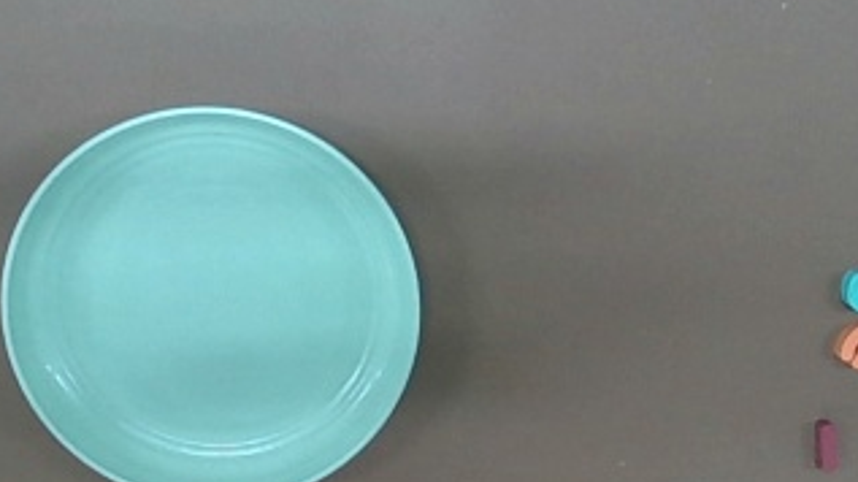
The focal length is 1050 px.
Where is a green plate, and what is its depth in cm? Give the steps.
Location: (212, 293)
Opposite edges: (4, 307), (418, 307)
Size in the image = 418 - 4 = 414 px
Actual size ≈ 19.6 cm
Distance from the camera = focal length · actual size / size in the image = 1050 · 19.6 / 414 = 49.7 cm
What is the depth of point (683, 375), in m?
0.544
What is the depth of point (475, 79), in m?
0.501
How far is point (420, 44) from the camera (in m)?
0.496
